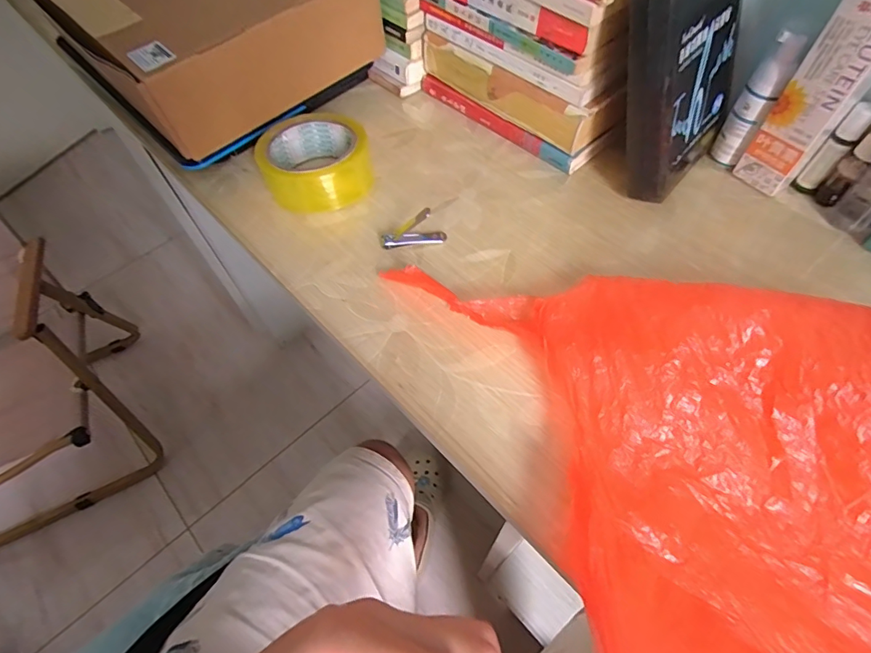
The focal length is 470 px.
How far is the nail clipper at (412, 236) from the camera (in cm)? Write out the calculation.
Endpoints: (381, 243), (430, 212)
Physical size ≈ 5.3 cm
Apparent size = sqrt((430 - 381)^2 + (243 - 212)^2) = 58 px
Distance from the camera = focal length * physical size / apparent size = 470 * 5.3 / 58 = 42.9 cm
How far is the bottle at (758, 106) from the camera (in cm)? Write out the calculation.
Endpoints: (798, 33), (716, 162)
Physical size ≈ 13.8 cm
Apparent size = sqrt((798 - 716)^2 + (162 - 33)^2) = 153 px
Distance from the camera = focal length * physical size / apparent size = 470 * 13.8 / 153 = 42.4 cm
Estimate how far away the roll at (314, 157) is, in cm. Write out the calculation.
Endpoints: (255, 162), (371, 162)
Physical size ≈ 11.4 cm
Apparent size = 371 - 255 = 116 px
Distance from the camera = focal length * physical size / apparent size = 470 * 11.4 / 116 = 46.2 cm
